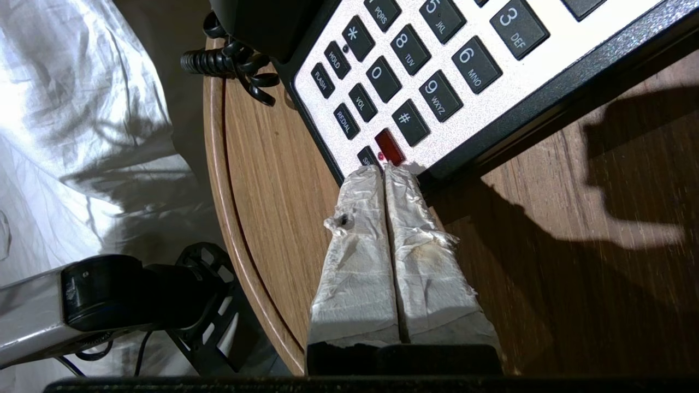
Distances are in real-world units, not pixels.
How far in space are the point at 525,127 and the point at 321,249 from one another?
151 mm

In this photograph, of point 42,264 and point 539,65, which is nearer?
point 539,65

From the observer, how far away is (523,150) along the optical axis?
14.0cm

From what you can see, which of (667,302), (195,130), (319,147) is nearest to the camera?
(667,302)

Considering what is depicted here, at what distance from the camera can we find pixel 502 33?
0.323ft

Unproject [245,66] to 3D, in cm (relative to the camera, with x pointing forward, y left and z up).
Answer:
(18.2, 5.3, 6.9)

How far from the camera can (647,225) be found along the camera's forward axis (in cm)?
11.9

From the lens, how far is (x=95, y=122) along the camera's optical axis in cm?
40.0

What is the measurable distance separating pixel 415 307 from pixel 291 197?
169 millimetres

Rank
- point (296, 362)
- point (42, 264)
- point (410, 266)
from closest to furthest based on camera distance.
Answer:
point (410, 266)
point (296, 362)
point (42, 264)

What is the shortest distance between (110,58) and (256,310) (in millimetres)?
316

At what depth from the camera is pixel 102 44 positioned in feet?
1.19

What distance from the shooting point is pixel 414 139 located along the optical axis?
128mm

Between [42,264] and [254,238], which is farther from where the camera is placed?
[42,264]

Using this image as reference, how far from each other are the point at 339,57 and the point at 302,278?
150mm

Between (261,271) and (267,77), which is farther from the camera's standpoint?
(261,271)

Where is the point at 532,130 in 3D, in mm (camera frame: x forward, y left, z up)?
(110, -59, 22)

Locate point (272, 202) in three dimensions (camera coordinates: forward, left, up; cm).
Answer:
(24.6, 5.2, -0.2)

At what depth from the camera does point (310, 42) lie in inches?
6.10

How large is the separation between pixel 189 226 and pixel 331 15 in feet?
1.62

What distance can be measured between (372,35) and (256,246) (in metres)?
0.18

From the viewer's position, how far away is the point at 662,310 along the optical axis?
4.75 inches

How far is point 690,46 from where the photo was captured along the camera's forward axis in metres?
0.10
